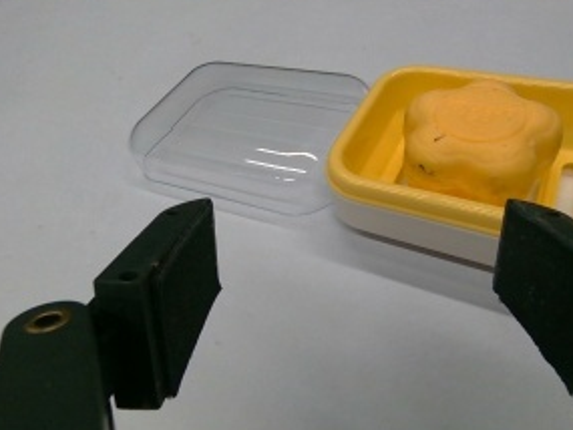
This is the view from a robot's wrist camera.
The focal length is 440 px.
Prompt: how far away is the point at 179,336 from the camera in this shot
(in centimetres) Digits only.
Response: 7.7

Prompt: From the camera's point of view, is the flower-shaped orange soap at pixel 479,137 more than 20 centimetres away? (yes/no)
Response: No.

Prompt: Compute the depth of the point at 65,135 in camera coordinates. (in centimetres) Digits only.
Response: 31.6

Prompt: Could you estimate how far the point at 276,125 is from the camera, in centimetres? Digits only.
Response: 27.1

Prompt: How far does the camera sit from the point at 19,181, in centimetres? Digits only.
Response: 29.0

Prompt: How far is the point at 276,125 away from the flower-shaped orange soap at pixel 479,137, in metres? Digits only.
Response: 0.138

